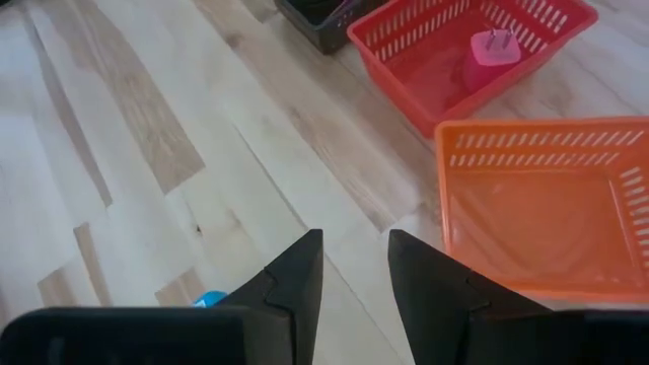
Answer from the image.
Prompt: Should the gripper head right in the camera's view if it wants to get sideways closer to the pink charger at (489, 51)?
Response: Yes

Prompt: Does the pink charger at (489, 51) appear somewhere other than left of the photo's centre?
Response: Yes

